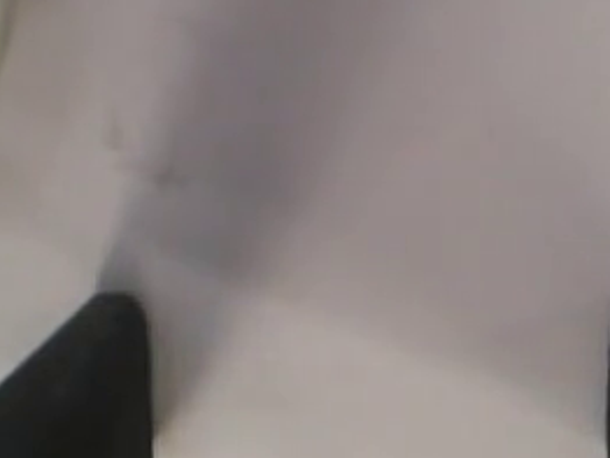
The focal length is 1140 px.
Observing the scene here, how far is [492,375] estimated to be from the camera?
12.6cm

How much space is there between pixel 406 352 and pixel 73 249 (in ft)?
0.12

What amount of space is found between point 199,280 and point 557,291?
0.124 ft

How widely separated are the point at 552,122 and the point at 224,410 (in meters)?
0.05

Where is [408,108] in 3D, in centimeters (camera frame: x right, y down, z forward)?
(1.0, -1.2, 11.4)

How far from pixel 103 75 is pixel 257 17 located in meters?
0.02

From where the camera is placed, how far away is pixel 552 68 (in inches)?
4.38

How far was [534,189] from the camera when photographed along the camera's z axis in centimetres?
11.7

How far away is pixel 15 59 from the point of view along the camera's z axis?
0.12 m

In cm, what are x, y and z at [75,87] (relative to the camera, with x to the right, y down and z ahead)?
(-2.3, -1.4, 11.6)

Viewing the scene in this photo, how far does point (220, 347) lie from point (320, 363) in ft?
0.04

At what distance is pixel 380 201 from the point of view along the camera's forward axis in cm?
11.9

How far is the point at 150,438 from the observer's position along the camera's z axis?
0.397 ft

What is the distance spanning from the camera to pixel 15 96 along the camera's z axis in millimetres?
117

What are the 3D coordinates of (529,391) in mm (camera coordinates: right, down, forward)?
(24, 17, 127)

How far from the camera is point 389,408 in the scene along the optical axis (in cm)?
12.9

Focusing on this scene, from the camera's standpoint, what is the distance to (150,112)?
11.6 centimetres
